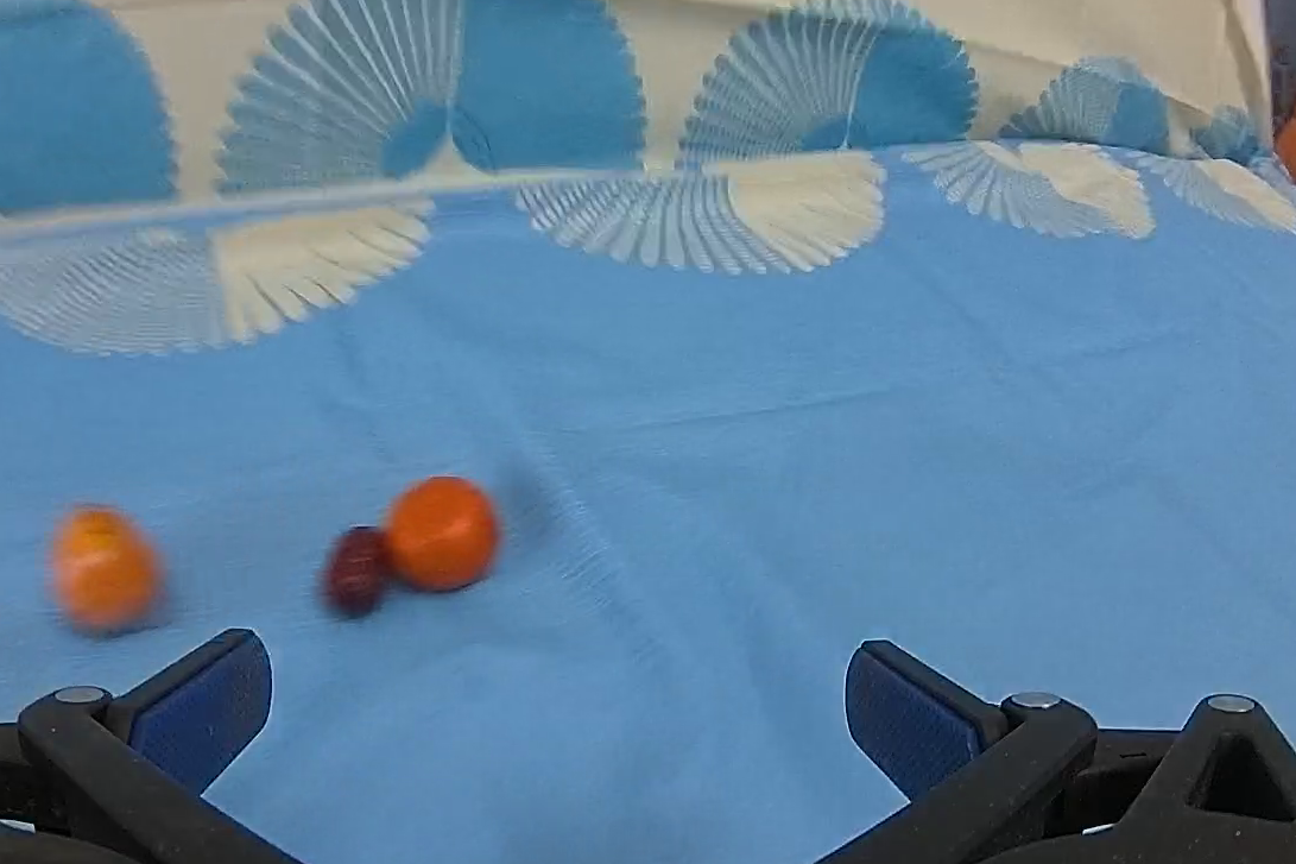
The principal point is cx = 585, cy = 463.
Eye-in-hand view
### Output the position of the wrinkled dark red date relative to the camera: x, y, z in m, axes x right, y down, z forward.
-0.064, 0.041, 0.277

